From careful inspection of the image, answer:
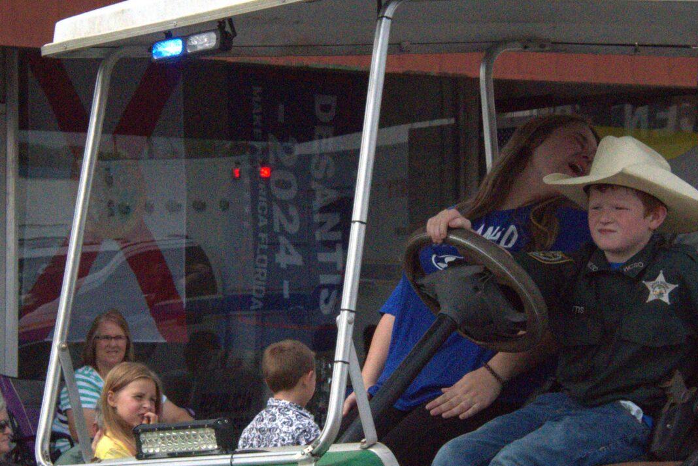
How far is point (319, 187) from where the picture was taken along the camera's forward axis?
17.3 meters

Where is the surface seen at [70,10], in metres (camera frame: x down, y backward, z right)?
(-1.01, -13.88, -1.26)

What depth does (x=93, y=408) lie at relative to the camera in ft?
44.1

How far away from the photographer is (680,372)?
7.98 meters

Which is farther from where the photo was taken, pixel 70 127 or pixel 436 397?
pixel 70 127

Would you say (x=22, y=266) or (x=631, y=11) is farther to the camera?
(x=22, y=266)

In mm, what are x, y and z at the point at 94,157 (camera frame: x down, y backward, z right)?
(-201, -8121, -675)

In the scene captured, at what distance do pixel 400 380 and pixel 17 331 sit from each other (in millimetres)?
8294

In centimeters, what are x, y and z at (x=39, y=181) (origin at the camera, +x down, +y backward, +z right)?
(-27, -1623, -164)

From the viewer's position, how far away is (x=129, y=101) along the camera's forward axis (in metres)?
16.5

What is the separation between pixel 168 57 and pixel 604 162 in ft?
3.85

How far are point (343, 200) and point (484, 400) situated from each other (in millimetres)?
9273

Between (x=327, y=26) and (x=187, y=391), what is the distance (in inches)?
338

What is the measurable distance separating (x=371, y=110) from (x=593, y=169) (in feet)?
3.70

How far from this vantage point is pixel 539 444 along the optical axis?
24.8ft

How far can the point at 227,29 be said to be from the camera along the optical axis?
734cm

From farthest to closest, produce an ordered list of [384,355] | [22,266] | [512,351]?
[22,266], [384,355], [512,351]

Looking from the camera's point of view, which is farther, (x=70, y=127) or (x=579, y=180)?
(x=70, y=127)

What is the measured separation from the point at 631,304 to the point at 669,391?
266 millimetres

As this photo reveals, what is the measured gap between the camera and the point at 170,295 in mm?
16725

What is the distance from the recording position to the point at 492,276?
294 inches

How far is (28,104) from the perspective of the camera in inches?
636

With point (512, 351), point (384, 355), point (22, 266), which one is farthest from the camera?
point (22, 266)
